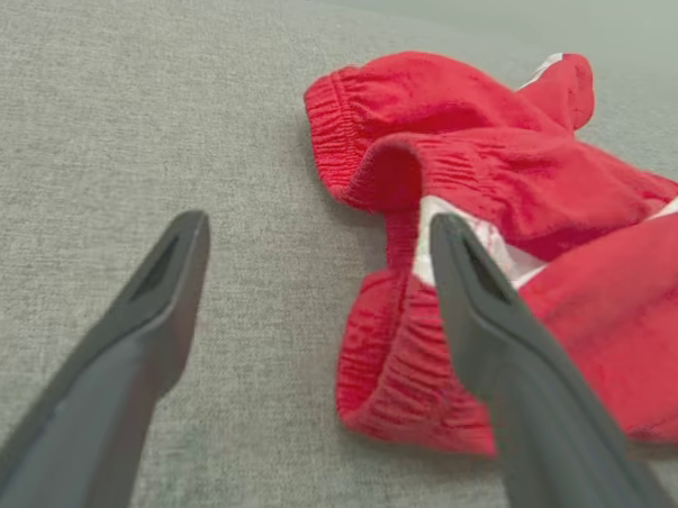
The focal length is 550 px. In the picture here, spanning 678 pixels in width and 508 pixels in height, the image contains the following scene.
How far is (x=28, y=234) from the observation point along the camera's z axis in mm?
169

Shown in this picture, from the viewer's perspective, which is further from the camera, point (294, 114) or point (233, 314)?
point (294, 114)

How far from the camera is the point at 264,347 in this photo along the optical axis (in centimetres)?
17.0

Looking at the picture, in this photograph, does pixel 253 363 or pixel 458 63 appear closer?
pixel 253 363

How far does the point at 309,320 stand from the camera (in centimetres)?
18.1

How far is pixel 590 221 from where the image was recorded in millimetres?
193

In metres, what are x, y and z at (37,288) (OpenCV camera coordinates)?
(-0.089, 0.010, 0.159)

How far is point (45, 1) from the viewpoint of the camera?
0.263 m

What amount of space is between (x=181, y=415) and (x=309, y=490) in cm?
3.9

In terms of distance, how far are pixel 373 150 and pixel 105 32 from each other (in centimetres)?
16.1

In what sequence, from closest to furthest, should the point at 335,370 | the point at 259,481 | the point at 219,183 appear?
the point at 259,481
the point at 335,370
the point at 219,183

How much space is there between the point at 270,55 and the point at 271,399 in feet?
0.633

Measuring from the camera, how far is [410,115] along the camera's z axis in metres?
0.210

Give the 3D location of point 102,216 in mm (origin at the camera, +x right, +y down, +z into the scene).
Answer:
(-80, -13, 182)

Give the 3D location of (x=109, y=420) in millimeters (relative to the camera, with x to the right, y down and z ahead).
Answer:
(-28, 21, 68)

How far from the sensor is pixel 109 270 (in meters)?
0.170

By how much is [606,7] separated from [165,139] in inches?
30.37

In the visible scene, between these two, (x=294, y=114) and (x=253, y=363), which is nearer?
(x=253, y=363)

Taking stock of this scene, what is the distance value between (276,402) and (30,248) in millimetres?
89

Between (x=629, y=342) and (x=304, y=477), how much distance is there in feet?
0.351

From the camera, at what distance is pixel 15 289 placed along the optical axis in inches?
6.15

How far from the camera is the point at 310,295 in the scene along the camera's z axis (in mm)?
187

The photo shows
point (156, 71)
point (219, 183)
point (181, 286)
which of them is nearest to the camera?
point (181, 286)
